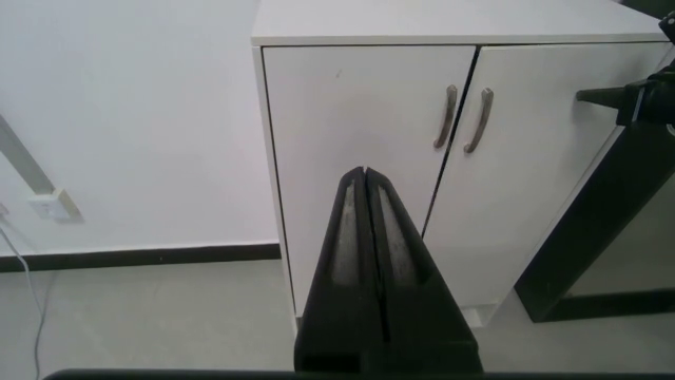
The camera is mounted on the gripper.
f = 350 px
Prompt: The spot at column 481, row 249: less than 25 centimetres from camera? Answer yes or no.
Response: no

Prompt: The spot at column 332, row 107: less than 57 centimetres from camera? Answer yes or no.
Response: yes

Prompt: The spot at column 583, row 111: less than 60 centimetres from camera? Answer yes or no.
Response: yes

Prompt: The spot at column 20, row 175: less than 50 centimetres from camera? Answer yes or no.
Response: no

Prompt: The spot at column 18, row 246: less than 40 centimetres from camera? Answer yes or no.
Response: no

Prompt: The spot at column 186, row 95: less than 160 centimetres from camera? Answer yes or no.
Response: yes

